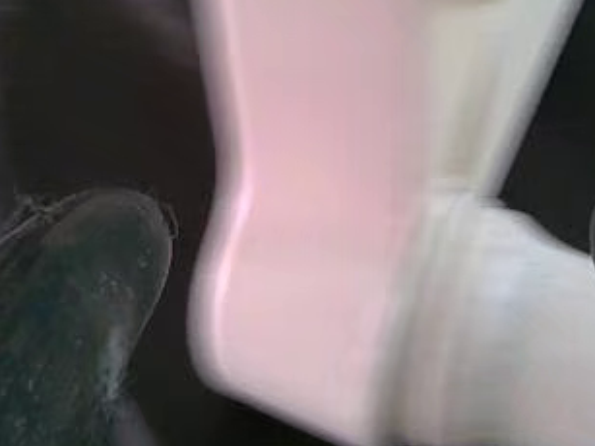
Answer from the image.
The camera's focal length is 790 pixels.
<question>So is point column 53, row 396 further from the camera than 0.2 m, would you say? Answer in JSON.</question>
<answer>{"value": false}</answer>
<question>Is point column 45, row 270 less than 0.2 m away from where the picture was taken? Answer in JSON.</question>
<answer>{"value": true}</answer>
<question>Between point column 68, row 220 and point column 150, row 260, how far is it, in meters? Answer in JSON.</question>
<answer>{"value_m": 0.015}</answer>
